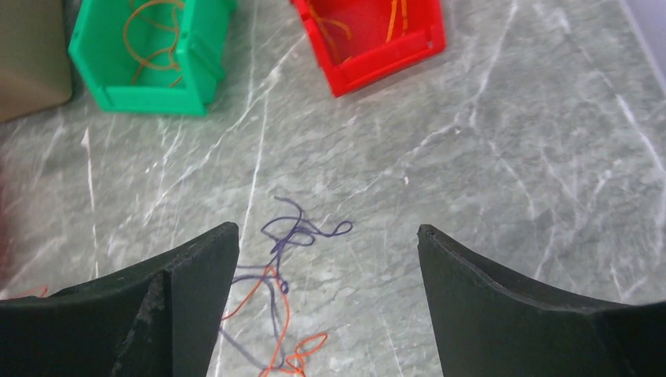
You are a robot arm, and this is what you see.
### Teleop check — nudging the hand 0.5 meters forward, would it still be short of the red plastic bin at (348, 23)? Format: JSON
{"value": false}

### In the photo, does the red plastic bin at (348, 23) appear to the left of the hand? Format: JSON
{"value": false}

